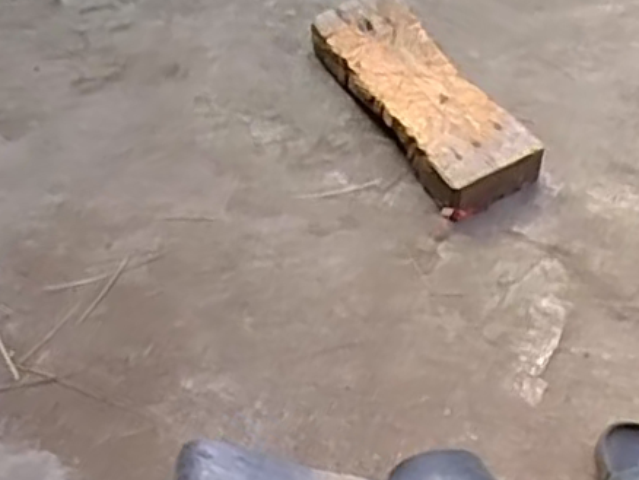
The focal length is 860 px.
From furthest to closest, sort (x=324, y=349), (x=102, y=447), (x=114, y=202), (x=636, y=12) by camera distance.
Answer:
1. (x=636, y=12)
2. (x=114, y=202)
3. (x=324, y=349)
4. (x=102, y=447)

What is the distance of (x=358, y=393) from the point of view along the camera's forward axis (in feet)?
2.490

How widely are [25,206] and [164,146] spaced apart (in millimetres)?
158

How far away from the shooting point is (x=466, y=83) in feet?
2.958

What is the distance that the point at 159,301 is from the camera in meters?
0.814

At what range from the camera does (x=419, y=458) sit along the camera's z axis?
0.687 metres

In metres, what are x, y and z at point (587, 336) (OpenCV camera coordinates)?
(0.241, 0.087, 0.785)

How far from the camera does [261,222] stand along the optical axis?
0.875 meters

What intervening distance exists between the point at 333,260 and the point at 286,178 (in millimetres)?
115

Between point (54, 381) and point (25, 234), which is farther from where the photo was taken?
point (25, 234)

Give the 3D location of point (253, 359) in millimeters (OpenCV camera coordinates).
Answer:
(-60, 107, 775)

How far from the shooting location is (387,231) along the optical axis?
86.4cm

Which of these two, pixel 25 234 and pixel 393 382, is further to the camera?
pixel 25 234

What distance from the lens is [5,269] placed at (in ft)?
2.726

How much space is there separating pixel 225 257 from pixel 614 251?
1.223 ft

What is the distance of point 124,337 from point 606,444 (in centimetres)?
42.5

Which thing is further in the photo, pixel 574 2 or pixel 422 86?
pixel 574 2

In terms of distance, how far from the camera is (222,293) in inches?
32.14

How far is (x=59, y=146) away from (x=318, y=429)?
43.5cm

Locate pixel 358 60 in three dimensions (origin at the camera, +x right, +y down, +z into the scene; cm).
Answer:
(4.1, -19.1, 92.2)

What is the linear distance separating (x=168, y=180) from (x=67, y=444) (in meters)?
0.306

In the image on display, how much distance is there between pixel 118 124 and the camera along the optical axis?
0.952 meters

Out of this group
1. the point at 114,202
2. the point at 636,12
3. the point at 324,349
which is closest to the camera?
the point at 324,349
